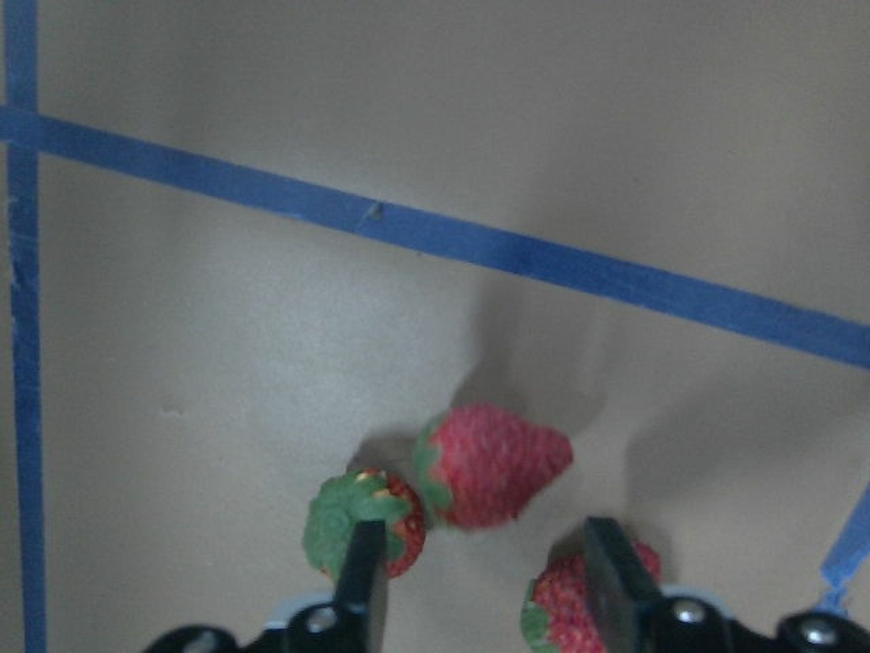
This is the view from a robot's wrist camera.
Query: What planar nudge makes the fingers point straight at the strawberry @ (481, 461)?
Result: Jog 0.1 cm to the left and 2.5 cm up.
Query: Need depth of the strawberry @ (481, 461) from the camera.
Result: It's about 15.6 cm away.
